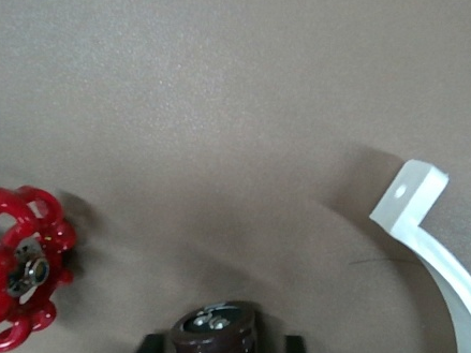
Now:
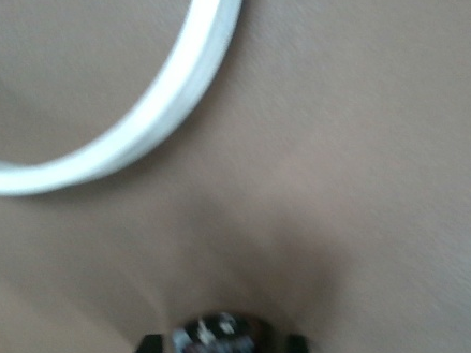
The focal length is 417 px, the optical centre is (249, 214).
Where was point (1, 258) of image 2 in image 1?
out of view
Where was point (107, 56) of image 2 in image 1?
out of view
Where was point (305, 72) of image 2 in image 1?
out of view
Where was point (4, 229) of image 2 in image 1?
out of view
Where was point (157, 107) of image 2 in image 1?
out of view
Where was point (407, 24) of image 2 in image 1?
out of view
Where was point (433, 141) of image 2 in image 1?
out of view
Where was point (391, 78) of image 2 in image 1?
out of view
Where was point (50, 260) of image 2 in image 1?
out of view
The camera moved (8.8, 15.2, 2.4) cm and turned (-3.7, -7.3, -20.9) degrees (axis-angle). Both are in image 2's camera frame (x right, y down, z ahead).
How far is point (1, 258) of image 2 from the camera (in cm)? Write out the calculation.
In image 1: out of view, so can't triangulate
Depth by eye ≈ 17.2 cm
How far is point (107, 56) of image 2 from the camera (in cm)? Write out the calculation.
In image 1: out of view, so can't triangulate
Depth by eye ≈ 14.8 cm
